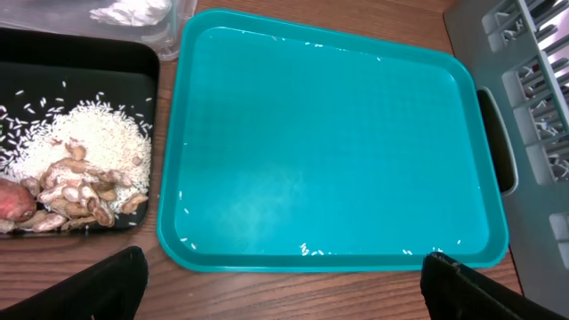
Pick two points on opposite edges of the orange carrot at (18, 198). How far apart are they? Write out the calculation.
Real size ≈ 3.1 cm
Endpoints: (18, 184), (18, 221)
Size in the image = 221 - 184 = 37 px
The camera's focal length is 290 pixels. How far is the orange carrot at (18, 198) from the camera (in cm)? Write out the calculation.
Depth = focal length * real size / size in the image = 290 * 3.1 / 37 = 24.3 cm
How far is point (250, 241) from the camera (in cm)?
29.3
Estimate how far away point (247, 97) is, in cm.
34.1
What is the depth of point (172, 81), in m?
0.32
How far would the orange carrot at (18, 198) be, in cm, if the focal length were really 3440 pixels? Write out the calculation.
Depth = focal length * real size / size in the image = 3440 * 3.1 / 37 = 288.2 cm
